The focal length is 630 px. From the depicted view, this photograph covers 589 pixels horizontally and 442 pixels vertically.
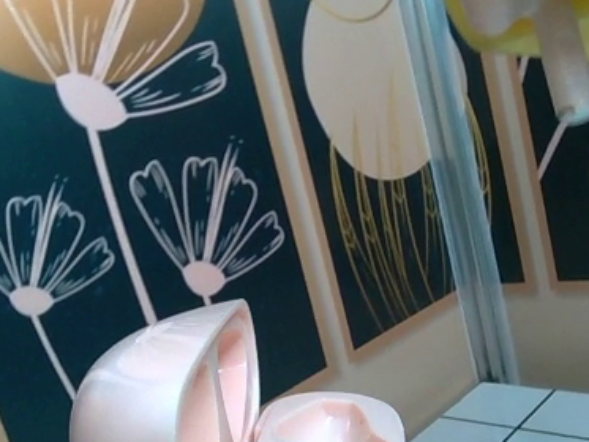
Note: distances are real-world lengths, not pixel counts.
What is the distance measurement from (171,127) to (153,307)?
0.154 m

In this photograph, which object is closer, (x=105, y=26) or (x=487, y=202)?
(x=105, y=26)

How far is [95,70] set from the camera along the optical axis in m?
0.507

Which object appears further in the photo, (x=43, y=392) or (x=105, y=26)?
(x=105, y=26)

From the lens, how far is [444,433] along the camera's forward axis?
66.3cm

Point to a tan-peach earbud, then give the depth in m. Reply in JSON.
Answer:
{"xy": [569, 74], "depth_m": 0.094}

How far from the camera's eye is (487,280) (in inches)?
31.44

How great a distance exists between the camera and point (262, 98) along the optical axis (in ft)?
2.033

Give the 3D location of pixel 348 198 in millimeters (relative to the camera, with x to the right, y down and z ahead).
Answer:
(59, -24, 686)

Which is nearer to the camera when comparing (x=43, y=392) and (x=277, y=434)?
(x=277, y=434)

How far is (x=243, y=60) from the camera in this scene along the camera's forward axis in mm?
608

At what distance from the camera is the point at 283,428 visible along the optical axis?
8.3cm

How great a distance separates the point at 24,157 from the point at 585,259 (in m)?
0.600

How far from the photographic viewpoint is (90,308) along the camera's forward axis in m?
0.481

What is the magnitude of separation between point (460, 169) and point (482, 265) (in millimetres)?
127

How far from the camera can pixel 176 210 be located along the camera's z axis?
1.776ft

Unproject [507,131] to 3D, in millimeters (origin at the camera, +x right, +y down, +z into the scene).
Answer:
(256, -106, 751)

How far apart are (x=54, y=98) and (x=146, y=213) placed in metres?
0.111
